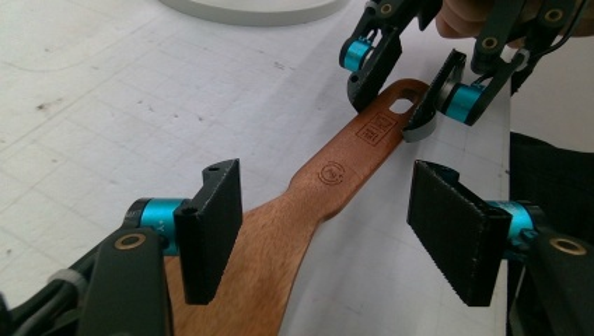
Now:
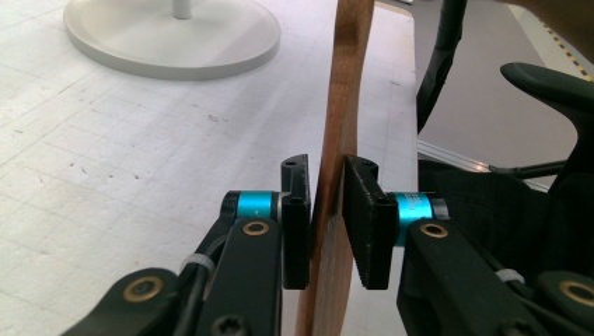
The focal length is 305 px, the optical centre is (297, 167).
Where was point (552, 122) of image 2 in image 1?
out of view
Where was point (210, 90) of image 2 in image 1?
[277, 37]
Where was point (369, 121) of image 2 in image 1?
hidden
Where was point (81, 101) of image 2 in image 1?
[151, 42]
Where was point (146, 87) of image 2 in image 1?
[212, 31]
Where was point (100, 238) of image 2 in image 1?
[164, 174]
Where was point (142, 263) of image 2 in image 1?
hidden
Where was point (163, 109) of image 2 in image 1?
[228, 54]
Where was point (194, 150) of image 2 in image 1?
[258, 96]
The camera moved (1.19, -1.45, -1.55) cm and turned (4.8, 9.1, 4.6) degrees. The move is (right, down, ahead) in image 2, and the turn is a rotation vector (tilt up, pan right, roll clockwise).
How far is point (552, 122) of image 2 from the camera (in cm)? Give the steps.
In image 1: out of view, so can't triangulate
Depth by eye ≈ 124.9 cm
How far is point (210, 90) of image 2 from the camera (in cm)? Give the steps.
In image 1: (277, 37)
Lens distortion: small
Without the rotation = (277, 37) rotated by (-4.8, -9.1, -4.6) degrees = (219, 67)
Shift in y = 67 - 90 = -23 px
Pixels from centre = 67 - 167 = -100 px
Depth = (focal length × move down - pixels from centre × move ahead) / shift = (305 × (-1.45) - (-100) × (-1.55)) / (-23) = (-442.25 - 155) / (-23) = -597.25 / (-23) = 26.0 cm
